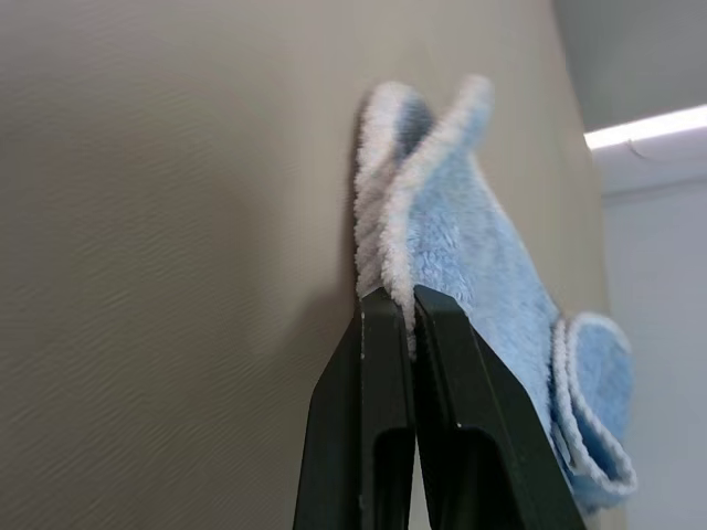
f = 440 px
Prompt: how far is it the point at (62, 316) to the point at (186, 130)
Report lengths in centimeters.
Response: approx. 3.9 cm

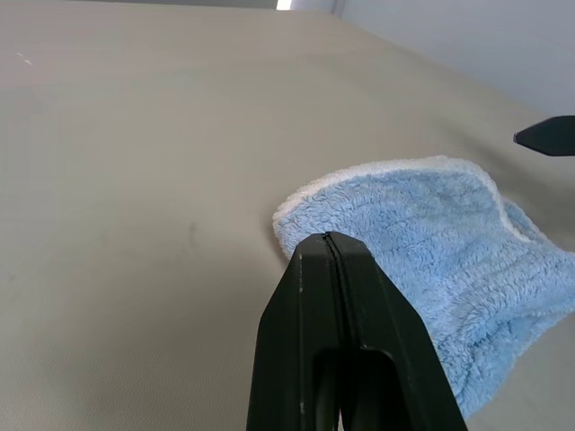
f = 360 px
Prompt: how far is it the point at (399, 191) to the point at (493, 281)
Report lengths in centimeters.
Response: approx. 5.8 cm

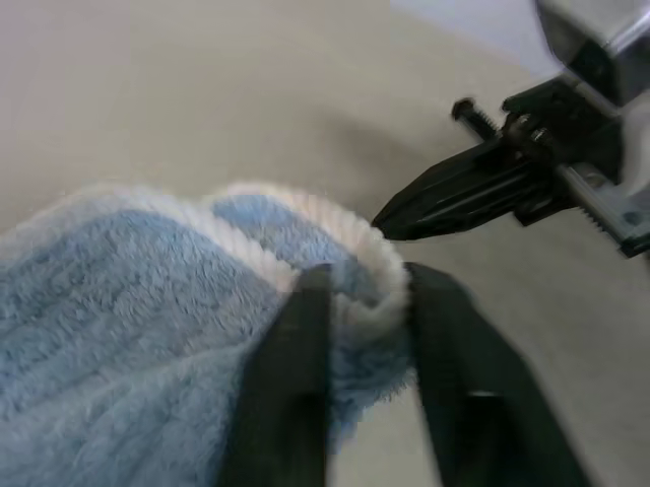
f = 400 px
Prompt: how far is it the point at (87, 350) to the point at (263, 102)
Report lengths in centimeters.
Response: approx. 21.5 cm

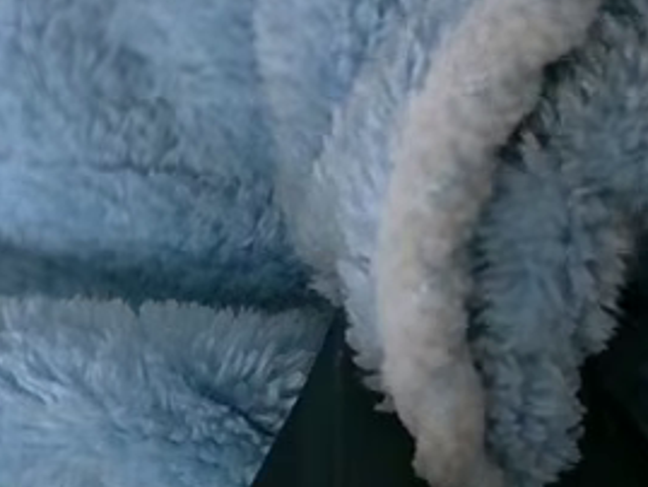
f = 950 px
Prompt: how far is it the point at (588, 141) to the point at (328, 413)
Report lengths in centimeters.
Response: approx. 2.5 cm

